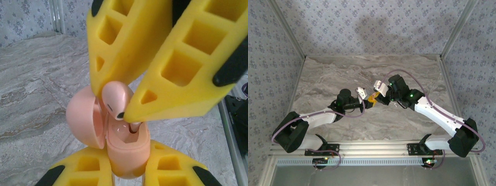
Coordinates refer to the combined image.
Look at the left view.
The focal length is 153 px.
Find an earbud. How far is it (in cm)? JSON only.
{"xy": [116, 97], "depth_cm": 6.0}
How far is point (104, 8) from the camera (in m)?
0.07
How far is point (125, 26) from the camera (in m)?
0.06
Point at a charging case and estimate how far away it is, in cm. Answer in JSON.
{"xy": [128, 151], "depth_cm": 6.1}
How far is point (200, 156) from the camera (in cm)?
28.8
